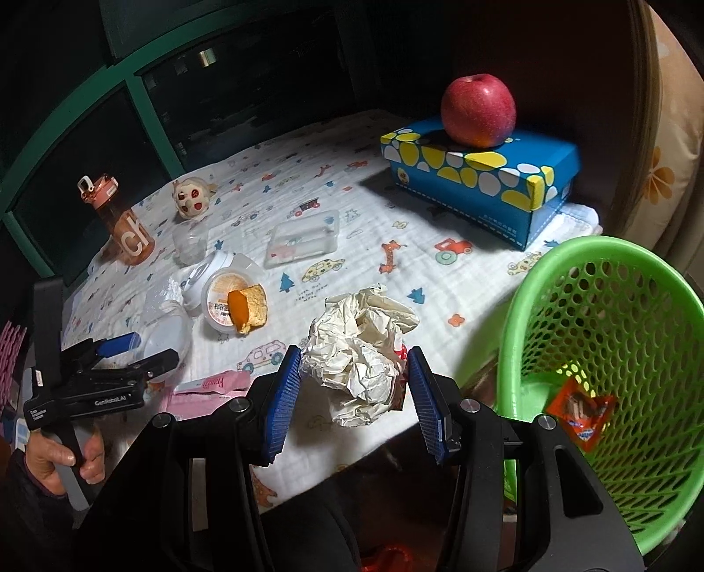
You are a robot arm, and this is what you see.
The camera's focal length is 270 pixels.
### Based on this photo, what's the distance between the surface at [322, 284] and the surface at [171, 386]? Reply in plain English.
approx 21.1 cm

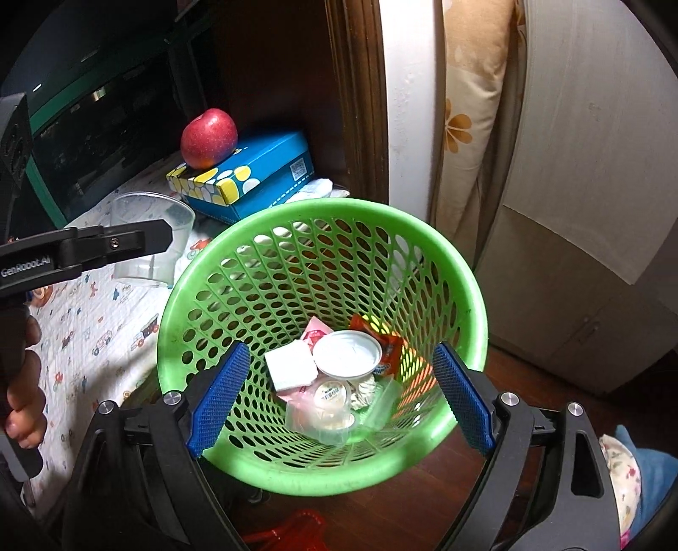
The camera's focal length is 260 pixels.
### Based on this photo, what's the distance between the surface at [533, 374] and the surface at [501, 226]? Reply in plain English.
approx 58.6 cm

